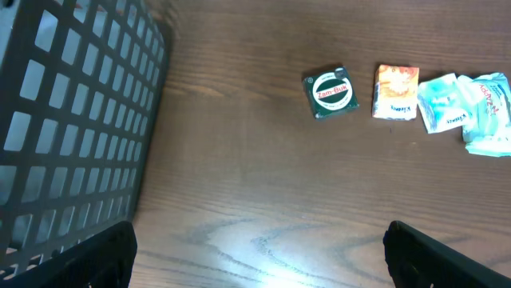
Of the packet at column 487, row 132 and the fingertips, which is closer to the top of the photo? The packet at column 487, row 132.
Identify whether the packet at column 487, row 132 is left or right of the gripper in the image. Right.
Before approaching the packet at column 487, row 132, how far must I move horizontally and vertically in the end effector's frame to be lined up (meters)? 0.306 m to the right / 0.063 m down.
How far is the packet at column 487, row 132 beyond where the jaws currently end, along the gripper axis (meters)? 0.243 m.
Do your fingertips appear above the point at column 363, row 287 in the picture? Yes.
